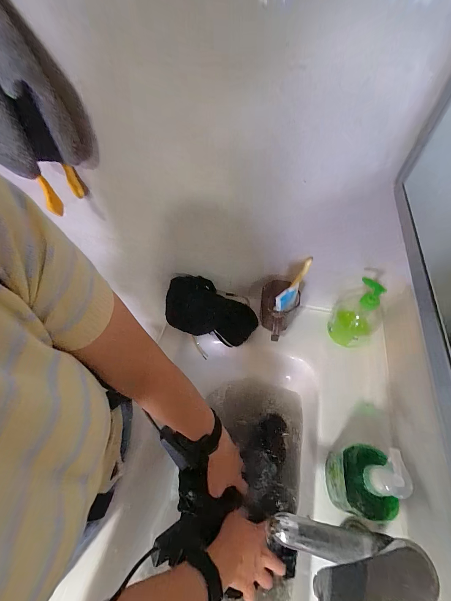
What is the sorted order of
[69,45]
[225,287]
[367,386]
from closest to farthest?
[69,45], [367,386], [225,287]

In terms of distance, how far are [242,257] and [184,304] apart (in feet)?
0.524

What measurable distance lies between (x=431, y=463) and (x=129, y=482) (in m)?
0.480

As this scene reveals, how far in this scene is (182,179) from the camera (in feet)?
1.278

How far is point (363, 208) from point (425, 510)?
1.489 ft

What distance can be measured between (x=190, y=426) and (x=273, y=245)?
0.344 meters

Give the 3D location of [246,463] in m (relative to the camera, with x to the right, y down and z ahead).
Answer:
(0.041, 0.320, 0.496)

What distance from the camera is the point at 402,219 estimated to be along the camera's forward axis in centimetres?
37.8

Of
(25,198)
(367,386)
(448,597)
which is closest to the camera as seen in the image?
(25,198)

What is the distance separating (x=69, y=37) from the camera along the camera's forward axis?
25.7 cm

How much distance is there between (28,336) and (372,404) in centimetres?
53.9

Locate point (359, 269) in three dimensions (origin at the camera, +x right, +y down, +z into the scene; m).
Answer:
(0.252, -0.058, 0.474)

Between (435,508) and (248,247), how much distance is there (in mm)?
502

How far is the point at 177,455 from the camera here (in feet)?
1.320

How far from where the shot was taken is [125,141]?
0.360m

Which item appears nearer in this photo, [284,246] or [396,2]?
[396,2]

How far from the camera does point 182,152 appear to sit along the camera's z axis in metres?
0.332

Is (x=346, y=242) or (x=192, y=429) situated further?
(x=346, y=242)

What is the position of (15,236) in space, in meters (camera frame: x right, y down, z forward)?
(-0.139, -0.042, 0.167)

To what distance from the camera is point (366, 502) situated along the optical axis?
0.312 m

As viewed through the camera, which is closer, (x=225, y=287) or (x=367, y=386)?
(x=367, y=386)

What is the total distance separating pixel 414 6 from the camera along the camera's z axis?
0.202 meters

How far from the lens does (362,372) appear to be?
19.88 inches
